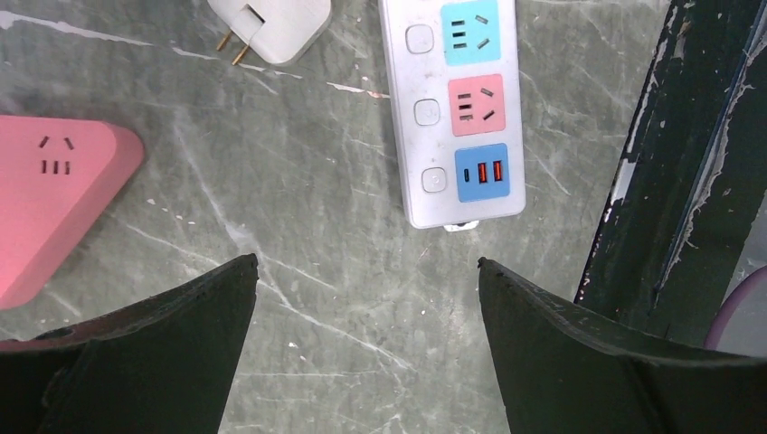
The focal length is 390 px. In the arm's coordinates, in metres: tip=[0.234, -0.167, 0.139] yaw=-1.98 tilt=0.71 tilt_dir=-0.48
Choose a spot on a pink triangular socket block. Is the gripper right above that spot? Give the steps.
Pink triangular socket block: at (71, 160)
Where the gripper would land: (362, 209)
Offset right in the picture ≈ -0.171 m
Offset up in the picture ≈ 0.034 m
Picture right, in the arm's axes = (cos(yaw), sin(yaw)) = (cos(-1.98), sin(-1.98)) = (-0.398, -0.917)
Picture up, in the arm's axes = (-sin(yaw), cos(yaw)) = (0.917, -0.398)
Move = offset right · picture right + offset up · picture up = -0.171 · (-0.398, -0.917) + 0.034 · (0.917, -0.398) = (0.099, 0.143) m
New position = tip + move = (0.234, -0.167) + (0.099, 0.143) = (0.333, -0.024) m
Length of the move = √(0.099² + 0.143²) = 0.174 m
Lined up (within 0.02 m)? 0.174 ≥ 0.02, so no
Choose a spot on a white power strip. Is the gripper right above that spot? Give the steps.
White power strip: at (451, 40)
Where the gripper would land: (362, 209)
Offset right in the picture ≈ 0.052 m
Offset up in the picture ≈ 0.106 m
Picture right, in the arm's axes = (cos(yaw), sin(yaw)) = (cos(-1.98), sin(-1.98)) = (-0.398, -0.917)
Picture up, in the arm's axes = (-sin(yaw), cos(yaw)) = (0.917, -0.398)
Move = offset right · picture right + offset up · picture up = 0.052 · (-0.398, -0.917) + 0.106 · (0.917, -0.398) = (0.077, -0.090) m
New position = tip + move = (0.234, -0.167) + (0.077, -0.090) = (0.311, -0.257) m
Length of the move = √(0.077² + (-0.090)²) = 0.118 m
Lined up (within 0.02 m)? 0.118 ≥ 0.02, so no
